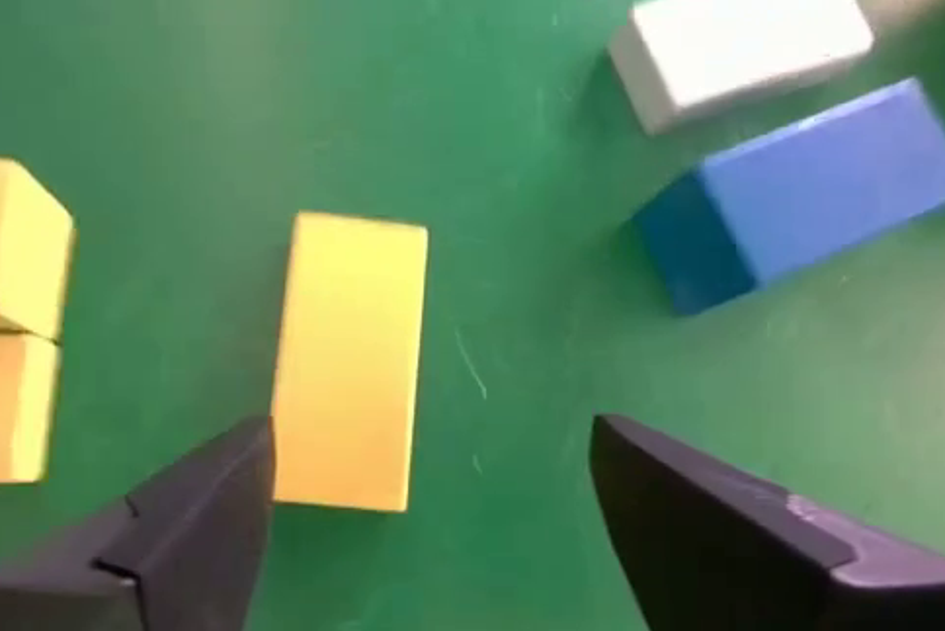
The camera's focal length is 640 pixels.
In 'from the camera, the yellow block at (x=346, y=368) is on the ___ of the blue block at (x=824, y=182)', which option is correct, left or right? Format: JSON
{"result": "left"}
Reading the picture as a north-up map, is the blue block at (x=824, y=182) further north than the yellow block at (x=346, y=368)? Format: JSON
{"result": "yes"}
Which side of the blue block at (x=824, y=182) is the inner side, facing the yellow block at (x=346, y=368), in the image, left or right? Format: JSON
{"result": "left"}
Reading the picture as a north-up map, is the yellow block at (x=346, y=368) further north than the blue block at (x=824, y=182)? Format: JSON
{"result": "no"}
